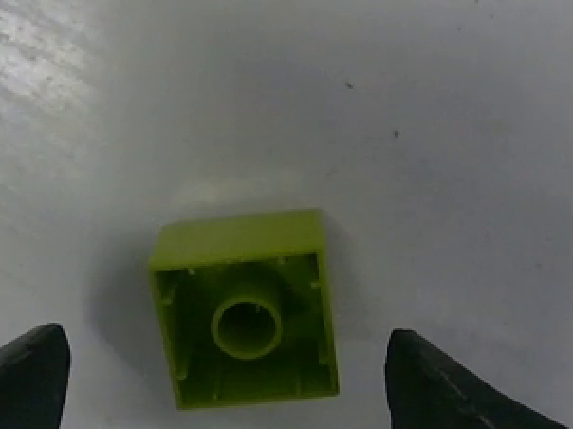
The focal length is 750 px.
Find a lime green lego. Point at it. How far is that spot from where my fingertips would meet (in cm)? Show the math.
Where the fingertips would meet: at (223, 344), depth ≈ 14.9 cm
Lime green lego: at (238, 283), depth ≈ 14.3 cm
Ahead = object depth − fingertip depth = 14.3 − 14.9 = -0.6 cm
Right of the fingertips ≈ 0.3 cm
Down from the fingertips ≈ -1.2 cm
Distance = √(ahead² + right² + down²) = √((-0.6)² + 0.3² + (-1.2)²) = 1.4 cm
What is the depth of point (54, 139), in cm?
14.5
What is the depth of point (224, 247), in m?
0.140
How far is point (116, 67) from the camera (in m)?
0.139
